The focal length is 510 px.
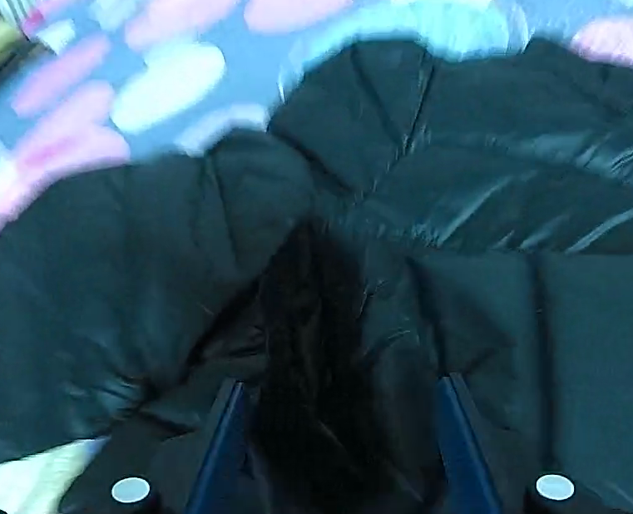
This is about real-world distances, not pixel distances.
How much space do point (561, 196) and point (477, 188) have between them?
0.04m

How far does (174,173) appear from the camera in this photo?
0.25 m

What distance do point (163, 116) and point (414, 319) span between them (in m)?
0.29

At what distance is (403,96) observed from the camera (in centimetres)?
24.1

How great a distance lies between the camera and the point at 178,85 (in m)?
0.40

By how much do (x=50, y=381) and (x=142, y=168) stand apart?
0.391ft

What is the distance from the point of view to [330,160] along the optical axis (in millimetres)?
236

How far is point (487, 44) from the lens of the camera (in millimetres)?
306

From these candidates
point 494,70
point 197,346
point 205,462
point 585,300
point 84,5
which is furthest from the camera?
point 84,5

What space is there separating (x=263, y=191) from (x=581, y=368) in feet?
0.50

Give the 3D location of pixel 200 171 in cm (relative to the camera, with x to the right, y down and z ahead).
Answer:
(-5.8, -4.2, 24.8)

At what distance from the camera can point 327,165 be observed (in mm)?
235

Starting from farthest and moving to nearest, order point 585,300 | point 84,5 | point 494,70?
point 84,5, point 494,70, point 585,300

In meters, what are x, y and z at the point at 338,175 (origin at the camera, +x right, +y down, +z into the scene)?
(0.010, -0.037, 0.229)

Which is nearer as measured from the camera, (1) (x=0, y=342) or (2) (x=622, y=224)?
(2) (x=622, y=224)

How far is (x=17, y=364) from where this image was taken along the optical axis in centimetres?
22.8

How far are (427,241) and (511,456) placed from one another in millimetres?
118

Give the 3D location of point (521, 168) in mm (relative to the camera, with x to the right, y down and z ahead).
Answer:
(86, -38, 201)

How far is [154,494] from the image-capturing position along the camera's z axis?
7.2 cm

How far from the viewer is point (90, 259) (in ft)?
0.76

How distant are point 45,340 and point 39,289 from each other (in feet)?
0.10

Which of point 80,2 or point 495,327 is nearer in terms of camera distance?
point 495,327

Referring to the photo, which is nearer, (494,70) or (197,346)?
(197,346)
